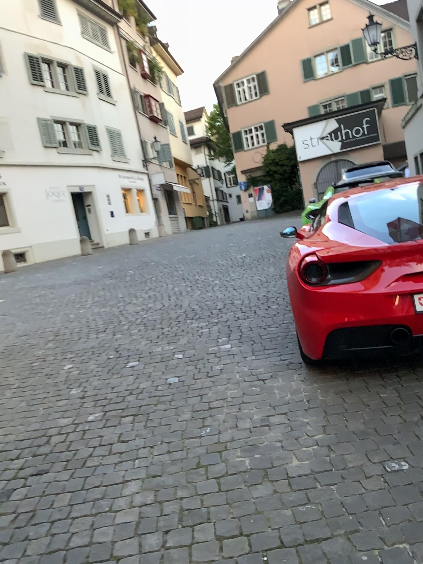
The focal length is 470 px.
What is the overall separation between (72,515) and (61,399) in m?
1.57

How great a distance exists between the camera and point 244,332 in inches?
181

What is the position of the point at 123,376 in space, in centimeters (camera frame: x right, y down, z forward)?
(-73, 85, 396)

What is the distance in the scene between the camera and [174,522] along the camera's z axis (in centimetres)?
205

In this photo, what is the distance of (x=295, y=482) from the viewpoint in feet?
7.09

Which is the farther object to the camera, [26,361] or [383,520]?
[26,361]

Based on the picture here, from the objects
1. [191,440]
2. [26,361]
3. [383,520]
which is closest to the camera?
[383,520]

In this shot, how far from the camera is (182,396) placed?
11.0ft

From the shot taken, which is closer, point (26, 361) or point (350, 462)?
point (350, 462)

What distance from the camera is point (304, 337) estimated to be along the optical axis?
309 centimetres

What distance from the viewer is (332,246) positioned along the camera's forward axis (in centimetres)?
308

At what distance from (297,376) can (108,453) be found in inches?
54.8

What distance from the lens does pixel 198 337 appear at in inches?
187

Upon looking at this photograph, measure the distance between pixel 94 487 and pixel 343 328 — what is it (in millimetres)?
1660

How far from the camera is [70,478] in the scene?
8.30 feet

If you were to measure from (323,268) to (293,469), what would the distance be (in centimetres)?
125

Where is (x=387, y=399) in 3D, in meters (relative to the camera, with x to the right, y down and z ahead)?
(1.04, 0.72, 2.76)

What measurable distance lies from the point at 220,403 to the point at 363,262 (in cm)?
130

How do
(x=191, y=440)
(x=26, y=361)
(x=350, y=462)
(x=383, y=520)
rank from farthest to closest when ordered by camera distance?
(x=26, y=361)
(x=191, y=440)
(x=350, y=462)
(x=383, y=520)

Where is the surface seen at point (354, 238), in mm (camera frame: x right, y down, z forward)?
(1005, -264, 3277)

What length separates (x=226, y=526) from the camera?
197 cm

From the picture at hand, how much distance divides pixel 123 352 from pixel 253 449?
2408 mm
